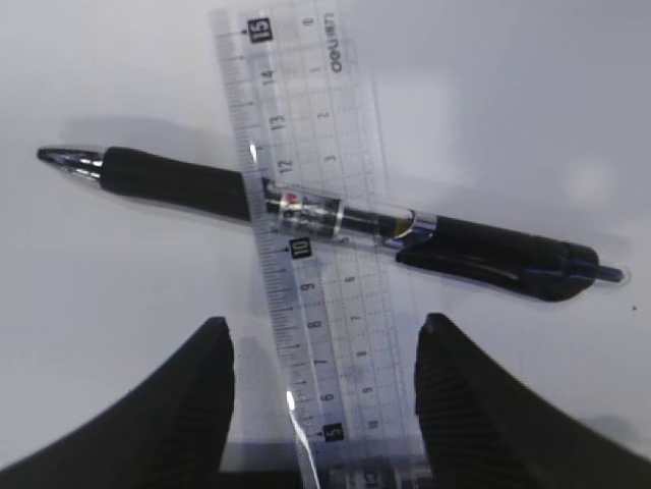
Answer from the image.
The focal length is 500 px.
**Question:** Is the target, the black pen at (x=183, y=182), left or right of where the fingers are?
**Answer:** left

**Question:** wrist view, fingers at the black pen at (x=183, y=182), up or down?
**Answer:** up

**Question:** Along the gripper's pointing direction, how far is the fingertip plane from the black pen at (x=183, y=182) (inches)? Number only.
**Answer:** 0.5

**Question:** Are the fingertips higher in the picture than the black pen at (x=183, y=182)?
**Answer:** no

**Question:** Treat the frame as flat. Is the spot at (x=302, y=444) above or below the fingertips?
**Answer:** below

